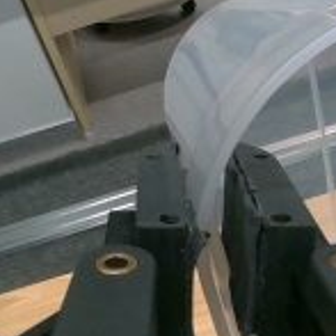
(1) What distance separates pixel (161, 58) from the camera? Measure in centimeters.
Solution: ~166.5 centimeters
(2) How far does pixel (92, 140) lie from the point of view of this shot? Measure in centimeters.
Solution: ~145.1 centimeters
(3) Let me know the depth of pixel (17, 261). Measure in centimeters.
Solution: ~120.3 centimeters
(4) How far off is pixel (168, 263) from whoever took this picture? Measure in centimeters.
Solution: ~8.1 centimeters
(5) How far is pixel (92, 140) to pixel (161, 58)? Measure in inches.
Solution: ~16.2 inches
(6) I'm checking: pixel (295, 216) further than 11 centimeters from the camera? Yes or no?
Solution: no
